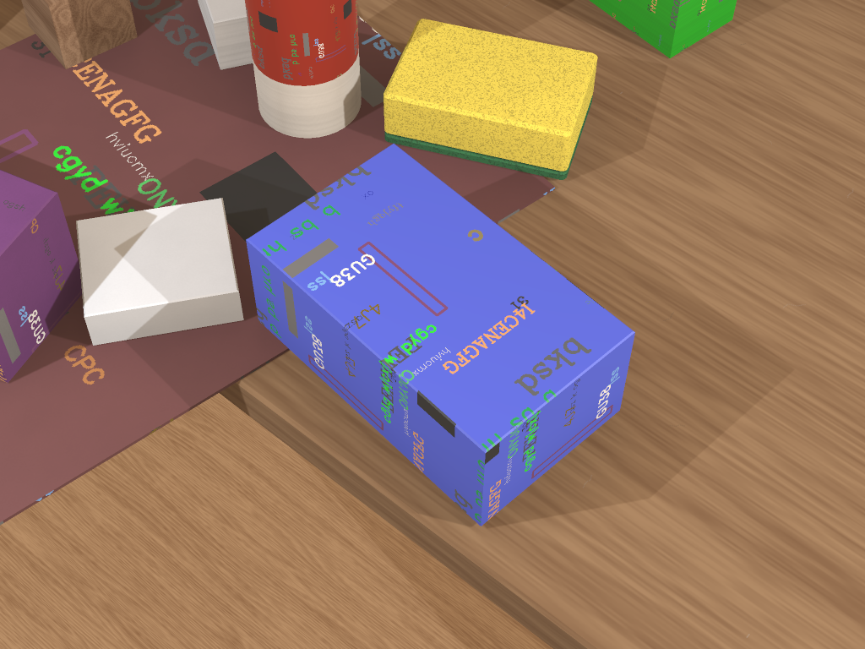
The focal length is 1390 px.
the box at 440,329 distance from the sponge at 490,98 (inches):
7.3
more remote of the spot at pixel 350,243 and the sponge at 490,98:
sponge at 490,98
viewer distance to the box at 440,329 (inches):
24.9
